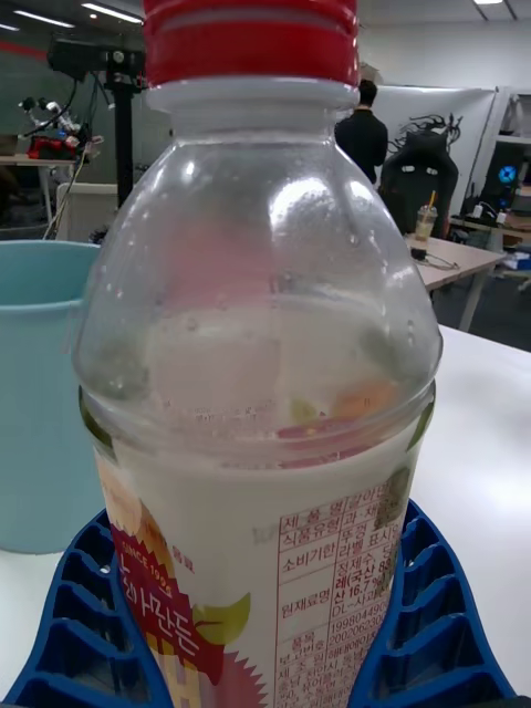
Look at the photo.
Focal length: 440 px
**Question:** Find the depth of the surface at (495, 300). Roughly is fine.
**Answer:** 4.12m

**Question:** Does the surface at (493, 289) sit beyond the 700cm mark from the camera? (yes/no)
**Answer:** no

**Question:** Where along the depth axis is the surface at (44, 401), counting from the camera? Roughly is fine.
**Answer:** 0.29m

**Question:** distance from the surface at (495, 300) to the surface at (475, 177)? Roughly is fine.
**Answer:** 2.26m

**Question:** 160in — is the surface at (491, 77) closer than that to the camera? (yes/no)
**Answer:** no

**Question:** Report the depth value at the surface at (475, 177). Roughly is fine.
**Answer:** 5.48m

